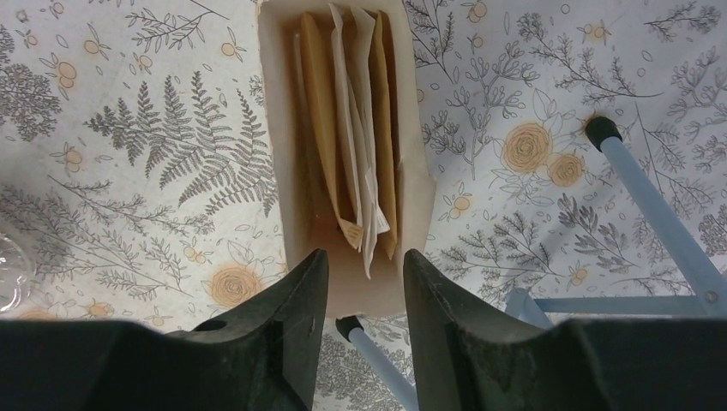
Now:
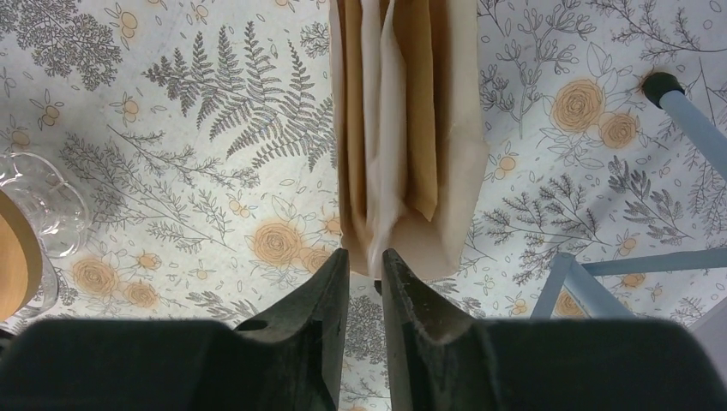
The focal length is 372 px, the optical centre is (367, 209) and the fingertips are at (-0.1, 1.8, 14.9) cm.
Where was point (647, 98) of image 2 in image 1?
[590, 140]
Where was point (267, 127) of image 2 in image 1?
[220, 174]
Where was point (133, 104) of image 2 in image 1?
[76, 154]
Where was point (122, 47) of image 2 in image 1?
[60, 97]
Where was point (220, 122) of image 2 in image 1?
[170, 170]
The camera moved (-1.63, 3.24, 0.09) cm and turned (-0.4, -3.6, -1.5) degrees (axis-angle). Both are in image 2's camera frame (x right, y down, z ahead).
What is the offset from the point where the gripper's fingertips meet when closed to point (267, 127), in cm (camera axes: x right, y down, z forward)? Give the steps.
Same point in image 1: (220, 174)
Lens distortion: small
Corrected for the turn = (220, 174) rotated by (0.4, 3.6, 1.5) degrees = (247, 169)
Parallax in y = 169 − 127 = 42 px
Pixels from centre = 169 − 209 = -40 px
Depth = (focal length × move down − pixels from centre × move ahead) / parallax = (372 × 3.24 − (-40) × 0.09) / 42 = (1205.28 − (-3.6)) / 42 = 1208.88 / 42 = 28.8 cm
Right of the camera = (x − centre x) × depth / focal length = (267 − 367) × 28.8 / 372 = -7.7 cm
Down from the camera = (y − centre y) × depth / focal length = (127 − 209) × 28.8 / 372 = -6.3 cm
From the fingertips = (right, down, depth) − fingertips = (-7.7, -6.3, 28.8) − (-0.1, 1.8, 14.9) = (-7.6, -8.1, 13.9) cm
Between the fingers? no
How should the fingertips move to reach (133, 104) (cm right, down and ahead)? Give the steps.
Same point in image 1: (76, 154)
Lens distortion: small
Corrected for the turn = (76, 154) rotated by (0.4, 3.6, 1.5) degrees = (113, 147)
Parallax in y = 147 − 104 = 43 px
Pixels from centre = 147 − 209 = -62 px
Depth = (focal length × move down − pixels from centre × move ahead) / parallax = (372 × 3.24 − (-62) × 0.09) / 43 = (1205.28 − (-5.58)) / 43 = 1210.86 / 43 = 28.2 cm
Right of the camera ≈ -18.0 cm
Down from the camera ≈ -8.0 cm
From the fingertips = (right, down, depth) − fingertips = (-18.0, -8.0, 28.2) − (-0.1, 1.8, 14.9) = (-17.9, -9.8, 13.3) cm
Between the fingers? no
